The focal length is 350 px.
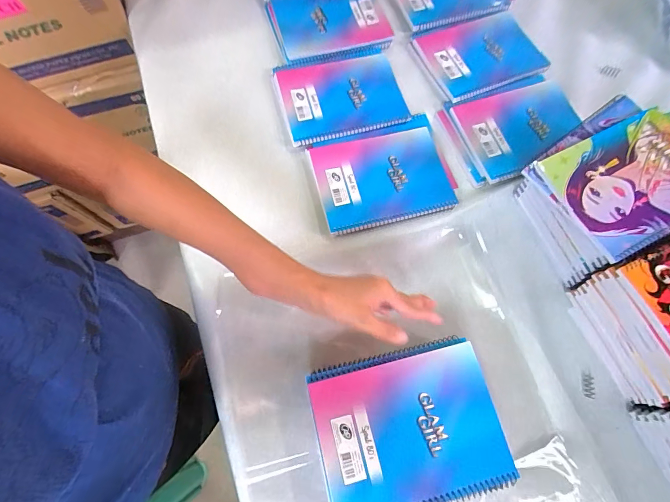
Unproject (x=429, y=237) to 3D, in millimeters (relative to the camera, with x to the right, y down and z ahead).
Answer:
(138, -19, 512)

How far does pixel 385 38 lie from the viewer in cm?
64.0

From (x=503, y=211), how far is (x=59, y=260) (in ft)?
1.800

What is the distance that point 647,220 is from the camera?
16.44 inches

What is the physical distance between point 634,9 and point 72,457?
3.754ft

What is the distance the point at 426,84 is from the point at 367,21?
0.561 feet

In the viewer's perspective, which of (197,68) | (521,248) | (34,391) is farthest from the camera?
(197,68)

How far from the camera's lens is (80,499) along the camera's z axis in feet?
0.979

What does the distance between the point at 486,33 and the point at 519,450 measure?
0.691 metres

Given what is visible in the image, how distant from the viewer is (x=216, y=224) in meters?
0.341

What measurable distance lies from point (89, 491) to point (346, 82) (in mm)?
609

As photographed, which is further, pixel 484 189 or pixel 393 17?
pixel 393 17

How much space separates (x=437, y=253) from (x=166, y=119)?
503 millimetres

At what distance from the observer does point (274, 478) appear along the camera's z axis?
16.18 inches

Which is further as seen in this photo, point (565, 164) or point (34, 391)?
point (565, 164)

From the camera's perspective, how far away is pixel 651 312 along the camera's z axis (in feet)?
1.249

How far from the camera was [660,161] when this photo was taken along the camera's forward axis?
447 mm

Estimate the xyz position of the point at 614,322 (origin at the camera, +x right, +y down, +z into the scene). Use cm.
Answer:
(33.9, 8.6, 42.5)

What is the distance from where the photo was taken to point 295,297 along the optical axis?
0.354 metres

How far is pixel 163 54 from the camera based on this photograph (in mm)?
655

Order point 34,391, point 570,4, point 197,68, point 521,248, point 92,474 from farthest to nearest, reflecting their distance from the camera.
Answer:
point 570,4 > point 197,68 > point 521,248 > point 92,474 > point 34,391

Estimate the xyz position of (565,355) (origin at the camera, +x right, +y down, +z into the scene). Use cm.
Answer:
(31.1, 14.1, 47.3)

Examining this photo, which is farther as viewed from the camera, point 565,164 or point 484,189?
point 484,189
